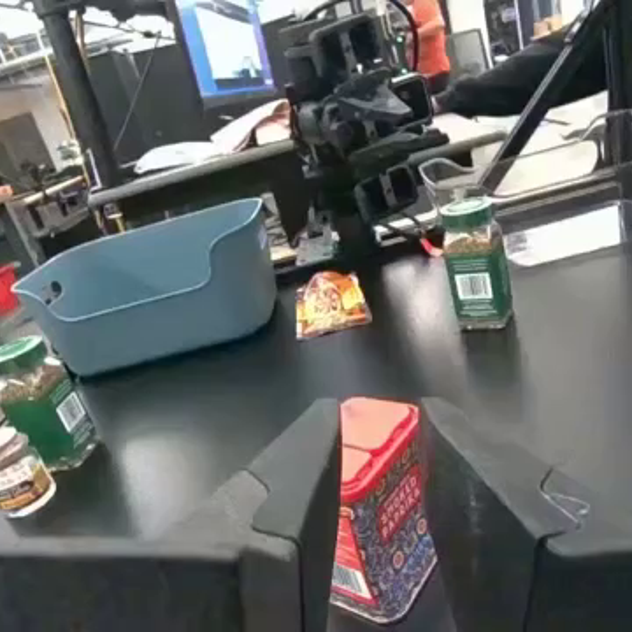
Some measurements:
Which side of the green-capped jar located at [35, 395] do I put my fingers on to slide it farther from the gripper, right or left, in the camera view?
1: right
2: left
1

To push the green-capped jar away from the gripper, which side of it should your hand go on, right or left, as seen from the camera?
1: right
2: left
1

